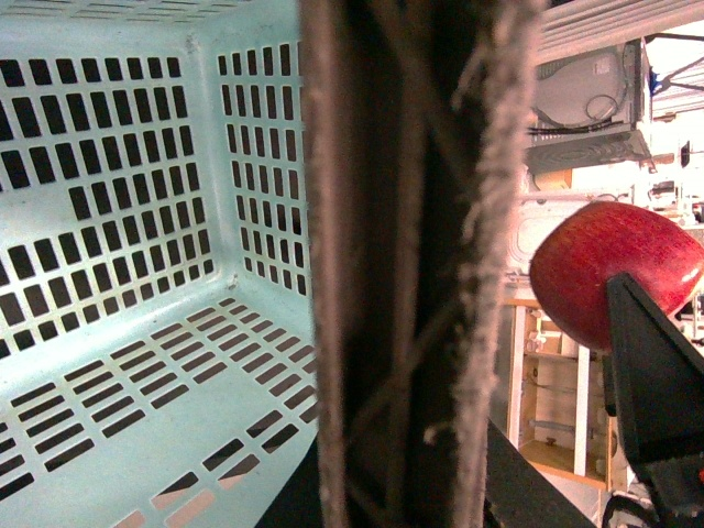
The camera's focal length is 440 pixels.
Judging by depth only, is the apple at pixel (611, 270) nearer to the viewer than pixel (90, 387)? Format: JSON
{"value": true}
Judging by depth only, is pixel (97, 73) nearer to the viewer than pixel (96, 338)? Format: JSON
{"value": true}
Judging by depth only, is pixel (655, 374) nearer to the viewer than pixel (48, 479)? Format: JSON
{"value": true}
